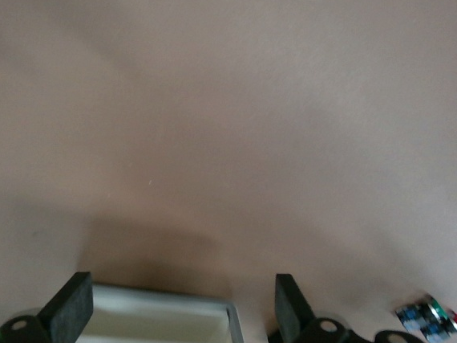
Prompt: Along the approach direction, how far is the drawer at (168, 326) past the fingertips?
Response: 36.3 centimetres

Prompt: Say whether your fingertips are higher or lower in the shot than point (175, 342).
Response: higher

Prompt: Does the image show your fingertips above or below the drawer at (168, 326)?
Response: above

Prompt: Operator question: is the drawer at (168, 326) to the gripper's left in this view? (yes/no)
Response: yes

